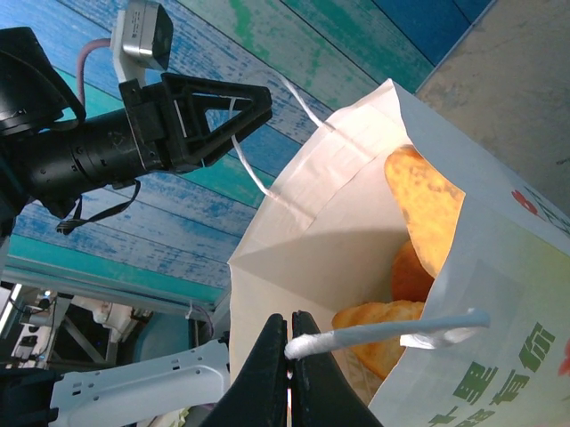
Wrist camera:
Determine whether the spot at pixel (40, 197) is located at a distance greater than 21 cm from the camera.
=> yep
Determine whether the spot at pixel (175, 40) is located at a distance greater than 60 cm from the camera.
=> nope
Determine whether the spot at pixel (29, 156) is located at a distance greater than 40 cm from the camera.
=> nope
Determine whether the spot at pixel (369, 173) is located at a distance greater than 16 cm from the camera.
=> yep
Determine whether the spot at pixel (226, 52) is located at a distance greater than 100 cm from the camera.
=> nope
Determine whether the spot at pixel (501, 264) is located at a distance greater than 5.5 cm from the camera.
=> yep
